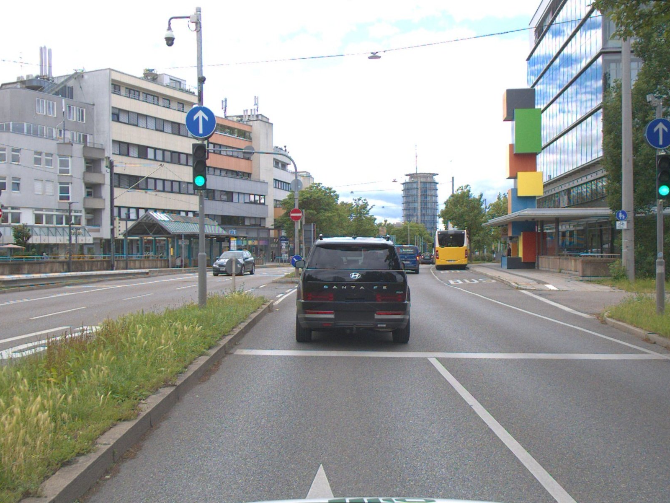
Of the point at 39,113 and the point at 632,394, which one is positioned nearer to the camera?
the point at 632,394

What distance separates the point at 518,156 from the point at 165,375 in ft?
144

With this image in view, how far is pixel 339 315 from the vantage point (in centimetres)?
994

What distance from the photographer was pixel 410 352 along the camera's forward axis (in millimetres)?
10325

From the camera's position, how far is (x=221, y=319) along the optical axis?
11.8 meters

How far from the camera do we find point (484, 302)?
66.8 feet

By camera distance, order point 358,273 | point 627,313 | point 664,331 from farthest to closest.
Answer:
point 627,313
point 664,331
point 358,273

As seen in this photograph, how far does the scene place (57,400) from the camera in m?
4.98

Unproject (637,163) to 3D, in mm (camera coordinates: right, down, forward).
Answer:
(13582, -3744, 30094)

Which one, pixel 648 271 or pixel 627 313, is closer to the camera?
pixel 627 313

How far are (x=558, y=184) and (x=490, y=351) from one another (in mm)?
50320

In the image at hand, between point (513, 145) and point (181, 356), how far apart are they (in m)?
43.0

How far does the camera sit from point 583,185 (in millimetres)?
49671

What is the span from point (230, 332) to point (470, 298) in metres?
12.9

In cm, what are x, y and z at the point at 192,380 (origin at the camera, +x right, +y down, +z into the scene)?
(-154, 133, 736)

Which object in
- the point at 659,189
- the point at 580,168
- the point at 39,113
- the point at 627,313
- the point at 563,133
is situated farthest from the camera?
the point at 39,113

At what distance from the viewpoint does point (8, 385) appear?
17.2 feet

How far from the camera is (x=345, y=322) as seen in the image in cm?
996

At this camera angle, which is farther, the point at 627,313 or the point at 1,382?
the point at 627,313

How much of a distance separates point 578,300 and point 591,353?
38.4ft

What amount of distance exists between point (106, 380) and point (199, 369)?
6.44 ft

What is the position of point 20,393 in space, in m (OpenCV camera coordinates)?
(-2.43, 1.04, 5.27)

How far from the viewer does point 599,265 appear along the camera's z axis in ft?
95.2
